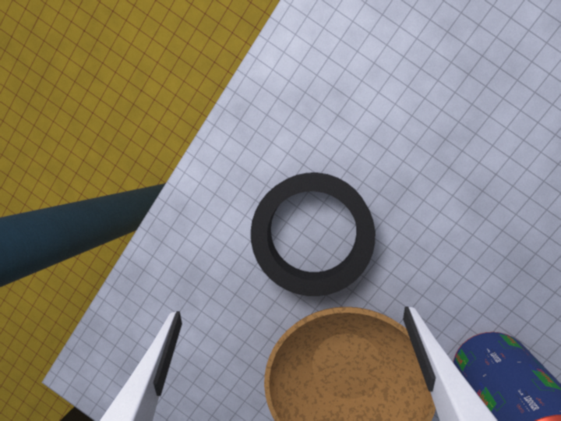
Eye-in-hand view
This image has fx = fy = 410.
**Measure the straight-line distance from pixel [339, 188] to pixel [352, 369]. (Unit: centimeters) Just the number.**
17.2

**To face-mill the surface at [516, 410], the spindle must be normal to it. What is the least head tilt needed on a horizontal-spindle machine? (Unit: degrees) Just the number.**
0

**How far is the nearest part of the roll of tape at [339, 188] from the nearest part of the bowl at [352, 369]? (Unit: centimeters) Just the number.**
1.2

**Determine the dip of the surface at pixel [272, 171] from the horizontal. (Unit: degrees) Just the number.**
0

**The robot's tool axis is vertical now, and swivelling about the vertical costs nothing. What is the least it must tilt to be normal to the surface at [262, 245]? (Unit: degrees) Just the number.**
1

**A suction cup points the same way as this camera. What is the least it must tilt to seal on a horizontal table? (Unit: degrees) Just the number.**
11

